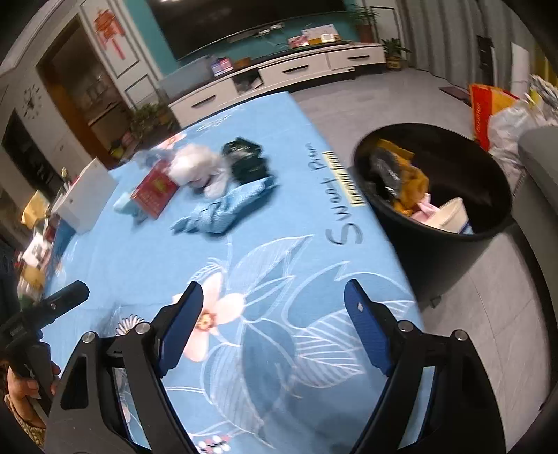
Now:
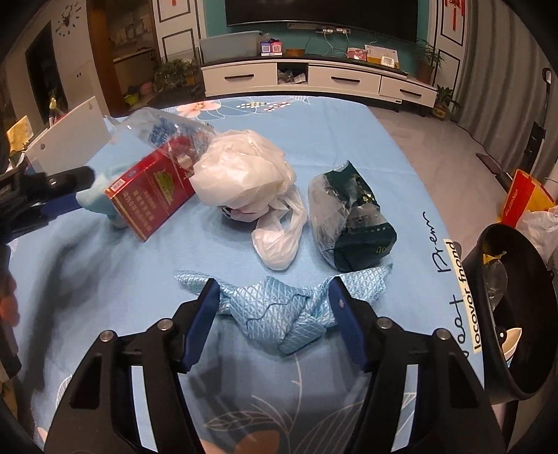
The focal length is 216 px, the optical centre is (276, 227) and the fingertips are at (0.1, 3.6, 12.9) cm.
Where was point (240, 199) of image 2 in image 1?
[190, 175]
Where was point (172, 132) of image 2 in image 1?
[156, 159]
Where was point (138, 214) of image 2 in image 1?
[150, 204]
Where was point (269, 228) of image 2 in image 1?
[210, 184]
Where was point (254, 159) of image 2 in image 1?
[192, 155]
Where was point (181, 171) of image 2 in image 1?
[166, 177]
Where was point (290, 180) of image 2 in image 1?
[216, 158]
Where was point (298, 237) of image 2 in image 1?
[225, 181]
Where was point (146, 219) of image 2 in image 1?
[155, 206]
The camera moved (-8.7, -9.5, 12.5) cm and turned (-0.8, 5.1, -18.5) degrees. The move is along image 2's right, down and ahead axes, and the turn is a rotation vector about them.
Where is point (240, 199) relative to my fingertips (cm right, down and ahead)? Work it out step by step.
In image 1: (190, 175)
Lens distortion: too large to triangulate
Depth ≈ 13.5 cm
Right of the camera = (x − centre x) × depth / focal length = (240 − 276) × 13.5 / 216 = -2.2 cm
Down from the camera = (y − centre y) × depth / focal length = (199 − 227) × 13.5 / 216 = -1.8 cm
From the fingertips = (right, down, depth) − fingertips = (-2.2, -1.8, 13.5) − (0.1, 3.6, 12.9) = (-2.3, -5.4, 0.6) cm
Would closing now pinch that exact spot? no
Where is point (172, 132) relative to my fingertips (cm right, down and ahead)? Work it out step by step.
In image 1: (156, 159)
Lens distortion: too large to triangulate
Depth ≈ 15.3 cm
Right of the camera ≈ -8.8 cm
Down from the camera ≈ -8.0 cm
From the fingertips = (right, down, depth) − fingertips = (-8.8, -8.0, 15.3) − (0.1, 3.6, 12.9) = (-8.9, -11.6, 2.4) cm
Would closing now pinch that exact spot? no
